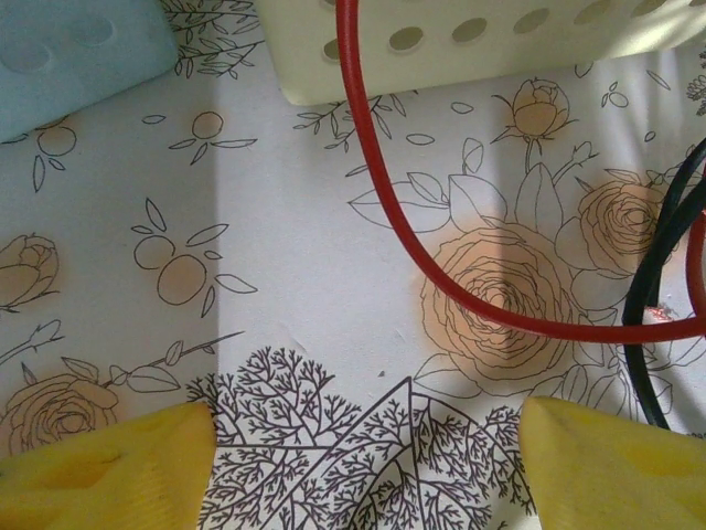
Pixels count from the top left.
<question>What's the distance to point (316, 91) from the camera position?</question>
<answer>4.2in or so.</answer>
<question>Checking: how far is point (420, 130) from my camera right now?</question>
<answer>Looks like 4.6in.</answer>
<question>What depth would a depth sensor at the camera report for point (172, 464)?</question>
<answer>It's about 3.0in away.</answer>
<question>For the log: distance between point (316, 91) and point (459, 130)?</question>
<answer>Around 1.6in, point to point.</answer>
